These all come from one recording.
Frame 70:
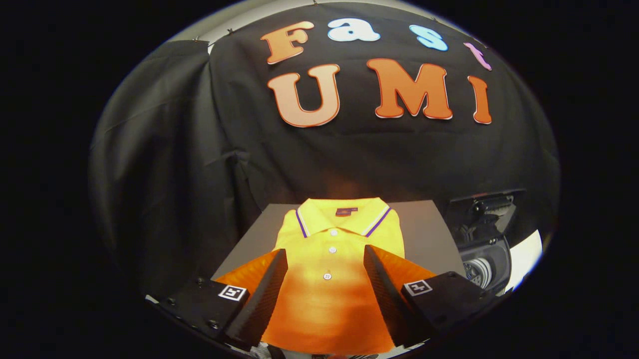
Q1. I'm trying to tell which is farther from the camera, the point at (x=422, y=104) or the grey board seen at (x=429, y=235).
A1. the point at (x=422, y=104)

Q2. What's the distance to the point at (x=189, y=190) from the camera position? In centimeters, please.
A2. 49.8 centimetres

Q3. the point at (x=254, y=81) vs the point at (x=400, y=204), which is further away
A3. the point at (x=254, y=81)

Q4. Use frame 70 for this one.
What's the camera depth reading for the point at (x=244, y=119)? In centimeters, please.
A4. 63.8 centimetres

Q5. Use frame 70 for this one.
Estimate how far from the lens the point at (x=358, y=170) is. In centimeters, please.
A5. 72.1 centimetres

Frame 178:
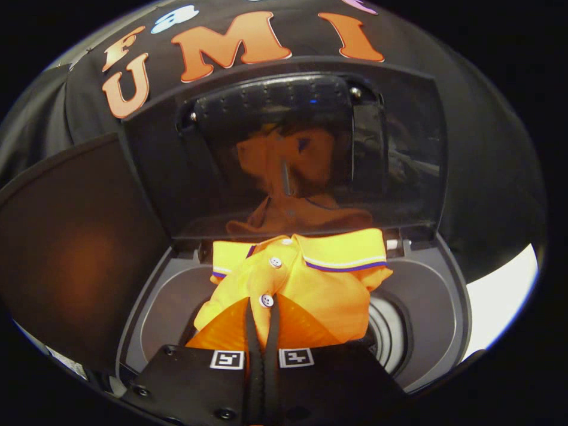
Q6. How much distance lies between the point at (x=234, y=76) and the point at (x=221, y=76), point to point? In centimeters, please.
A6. 4.8 centimetres

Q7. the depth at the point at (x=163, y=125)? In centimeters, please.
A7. 53.6 centimetres

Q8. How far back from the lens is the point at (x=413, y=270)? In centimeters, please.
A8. 18.9 centimetres

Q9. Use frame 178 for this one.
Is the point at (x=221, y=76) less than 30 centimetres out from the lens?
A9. nope

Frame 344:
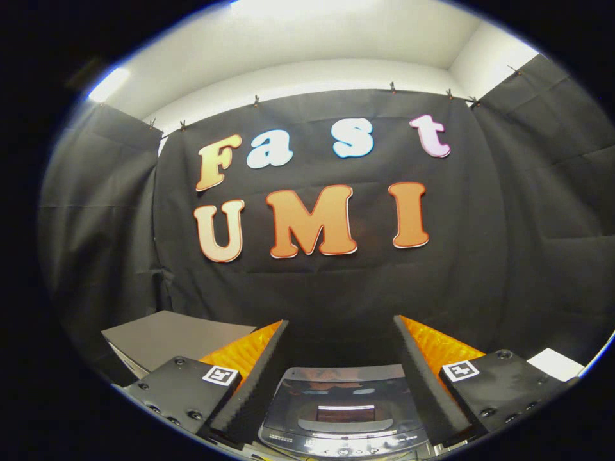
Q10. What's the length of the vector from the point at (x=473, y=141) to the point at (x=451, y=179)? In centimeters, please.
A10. 38.4 centimetres

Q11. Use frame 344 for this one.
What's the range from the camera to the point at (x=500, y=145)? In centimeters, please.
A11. 66.3 centimetres

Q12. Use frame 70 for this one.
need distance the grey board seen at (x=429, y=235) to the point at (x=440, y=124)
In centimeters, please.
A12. 59.7 centimetres

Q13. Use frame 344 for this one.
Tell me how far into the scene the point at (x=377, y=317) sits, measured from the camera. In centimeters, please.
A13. 81.3 centimetres

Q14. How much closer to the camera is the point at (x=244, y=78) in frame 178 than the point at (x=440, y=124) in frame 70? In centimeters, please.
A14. 8.4 centimetres

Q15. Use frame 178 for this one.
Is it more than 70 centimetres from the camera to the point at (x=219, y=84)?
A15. nope

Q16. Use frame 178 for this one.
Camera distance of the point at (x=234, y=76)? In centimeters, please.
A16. 44.9 centimetres

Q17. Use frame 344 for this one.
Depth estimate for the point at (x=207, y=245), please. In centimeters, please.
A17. 95.6 centimetres

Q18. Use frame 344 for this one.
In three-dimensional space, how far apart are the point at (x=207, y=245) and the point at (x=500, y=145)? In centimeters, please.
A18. 172.7 centimetres

